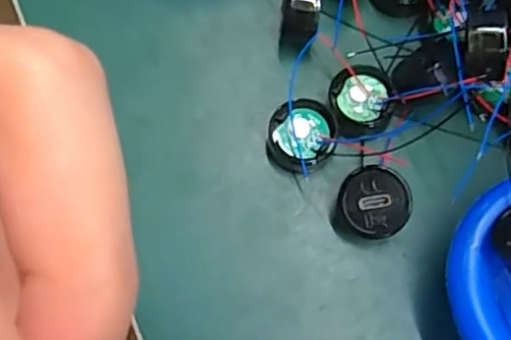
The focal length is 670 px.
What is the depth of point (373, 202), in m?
0.193
